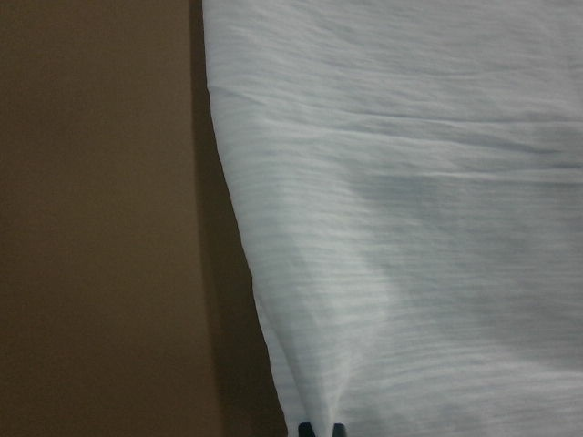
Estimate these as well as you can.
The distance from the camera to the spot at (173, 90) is 19.0 cm.
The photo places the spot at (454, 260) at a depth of 20.3 cm.
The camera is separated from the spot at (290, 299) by 16.3 cm.
